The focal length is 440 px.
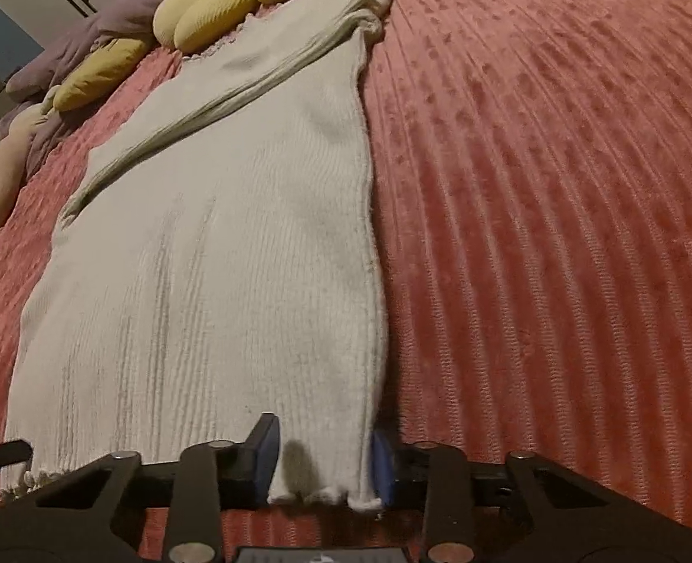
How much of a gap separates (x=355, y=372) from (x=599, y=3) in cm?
26.4

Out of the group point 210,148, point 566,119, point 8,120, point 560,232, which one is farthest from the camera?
point 8,120

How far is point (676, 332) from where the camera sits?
4.49 inches

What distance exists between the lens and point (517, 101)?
0.188 meters

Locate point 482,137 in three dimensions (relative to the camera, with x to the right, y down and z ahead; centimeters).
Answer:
(6.3, -6.7, 18.8)

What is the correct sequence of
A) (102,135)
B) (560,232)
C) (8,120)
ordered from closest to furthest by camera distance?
(560,232)
(102,135)
(8,120)

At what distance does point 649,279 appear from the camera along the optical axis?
12.6 centimetres

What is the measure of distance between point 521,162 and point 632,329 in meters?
0.084

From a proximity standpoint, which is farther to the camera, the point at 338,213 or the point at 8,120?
the point at 8,120

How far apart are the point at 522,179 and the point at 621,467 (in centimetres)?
11.5

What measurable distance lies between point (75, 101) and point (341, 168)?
0.972 m

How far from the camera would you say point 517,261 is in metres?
0.153

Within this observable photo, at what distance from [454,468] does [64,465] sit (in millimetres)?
264

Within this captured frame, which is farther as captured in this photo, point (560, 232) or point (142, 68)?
point (142, 68)

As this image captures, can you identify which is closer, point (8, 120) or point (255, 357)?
point (255, 357)

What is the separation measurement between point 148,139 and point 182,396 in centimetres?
30.7

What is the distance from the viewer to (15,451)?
24.1cm

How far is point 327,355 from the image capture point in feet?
0.544

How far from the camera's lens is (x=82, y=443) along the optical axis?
0.231m

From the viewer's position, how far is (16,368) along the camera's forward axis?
318 mm

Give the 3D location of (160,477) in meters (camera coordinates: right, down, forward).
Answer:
(-0.039, 0.040, 0.079)

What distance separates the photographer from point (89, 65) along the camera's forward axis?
0.813 meters

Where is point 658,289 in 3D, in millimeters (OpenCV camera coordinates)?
(108, 0, 123)
